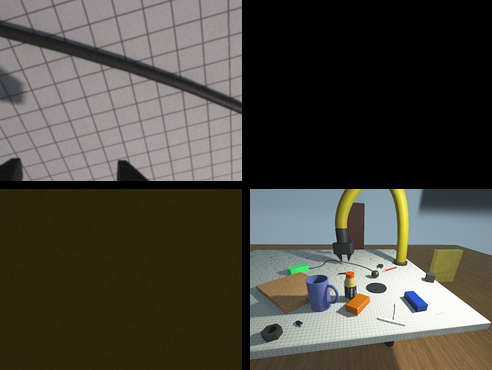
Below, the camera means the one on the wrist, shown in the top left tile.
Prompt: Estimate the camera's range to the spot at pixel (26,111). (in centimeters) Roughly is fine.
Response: The spot at pixel (26,111) appears at a camera distance of 13 centimeters.

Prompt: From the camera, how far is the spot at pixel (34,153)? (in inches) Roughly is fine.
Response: The spot at pixel (34,153) appears at a camera distance of 5 inches.

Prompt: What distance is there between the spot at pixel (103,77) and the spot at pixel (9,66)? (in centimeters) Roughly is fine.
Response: Going straight from the spot at pixel (103,77) to the spot at pixel (9,66) covers 4 centimeters.

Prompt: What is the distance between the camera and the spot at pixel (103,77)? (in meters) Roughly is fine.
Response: From where the picture was taken, the spot at pixel (103,77) is about 0.12 meters away.

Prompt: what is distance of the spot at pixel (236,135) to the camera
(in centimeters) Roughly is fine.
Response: Measured from the camera, the spot at pixel (236,135) is 15 centimeters away.

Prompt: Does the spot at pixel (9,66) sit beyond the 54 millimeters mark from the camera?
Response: Yes

